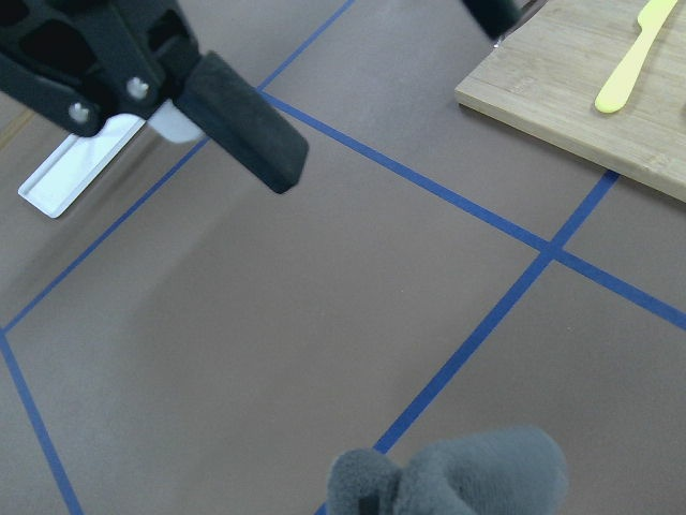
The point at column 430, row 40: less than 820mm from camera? Yes.
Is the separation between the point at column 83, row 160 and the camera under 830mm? Yes.
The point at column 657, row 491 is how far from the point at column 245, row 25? approx 615mm
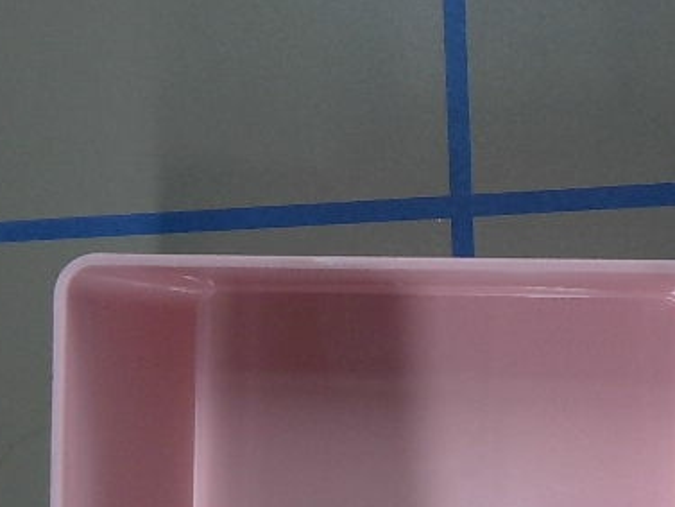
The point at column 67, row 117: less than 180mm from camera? No.
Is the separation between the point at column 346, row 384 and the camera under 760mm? Yes.
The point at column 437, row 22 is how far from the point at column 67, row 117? approx 182mm
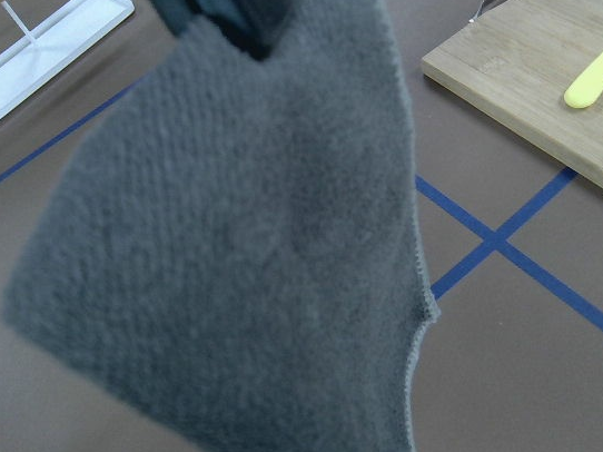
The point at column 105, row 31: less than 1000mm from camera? Yes.
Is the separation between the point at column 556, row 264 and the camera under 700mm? Yes.
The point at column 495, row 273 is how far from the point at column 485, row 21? approx 248mm
